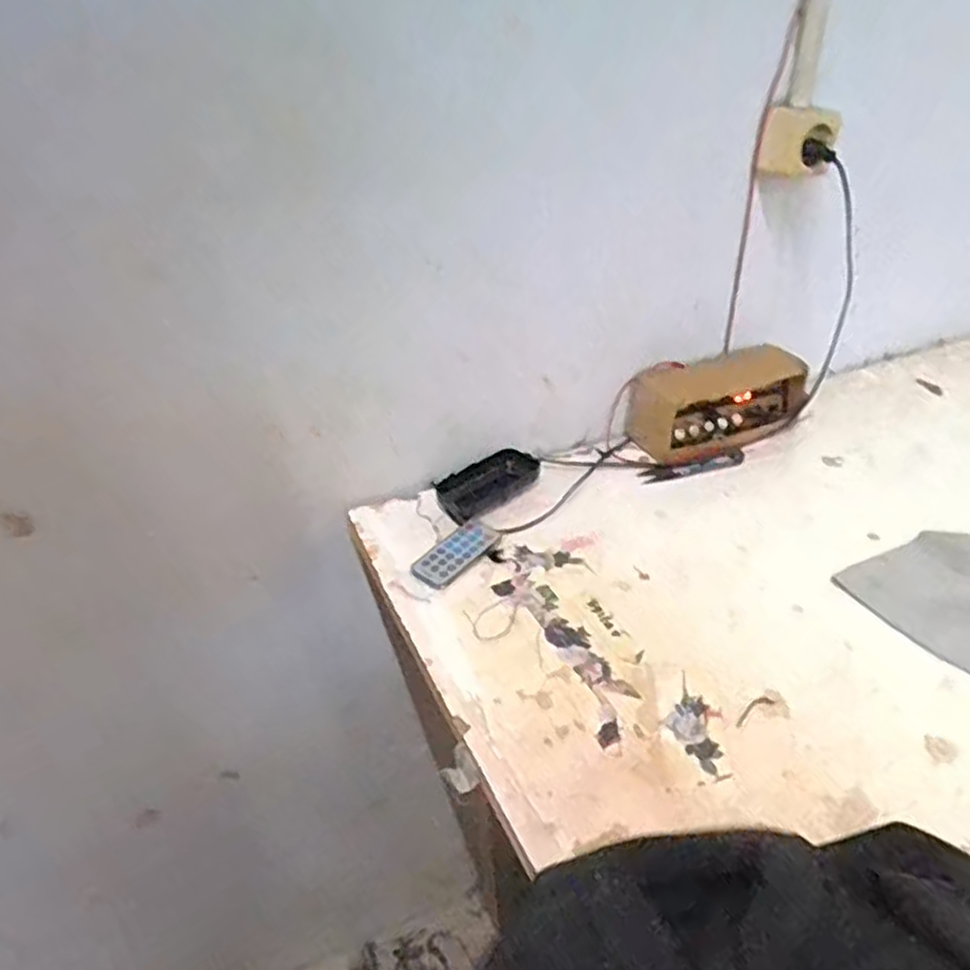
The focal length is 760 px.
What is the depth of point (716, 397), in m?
0.791
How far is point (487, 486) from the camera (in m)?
0.757
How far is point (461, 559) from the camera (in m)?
0.687
